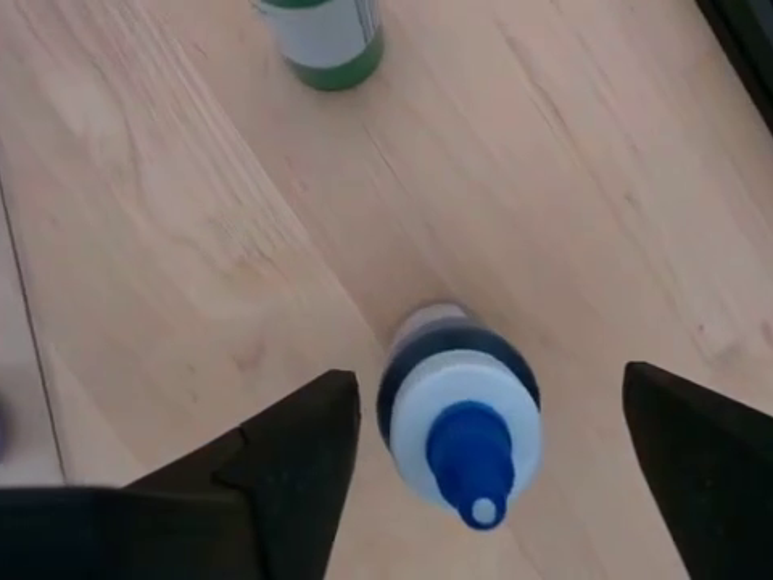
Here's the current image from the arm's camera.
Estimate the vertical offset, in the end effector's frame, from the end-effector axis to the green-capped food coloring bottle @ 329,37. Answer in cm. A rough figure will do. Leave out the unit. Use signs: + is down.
-7
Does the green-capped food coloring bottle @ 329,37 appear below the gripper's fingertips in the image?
no
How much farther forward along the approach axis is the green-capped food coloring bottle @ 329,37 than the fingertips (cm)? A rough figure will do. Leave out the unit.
6
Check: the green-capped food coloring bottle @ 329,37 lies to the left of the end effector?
yes
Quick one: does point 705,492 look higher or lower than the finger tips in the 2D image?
lower
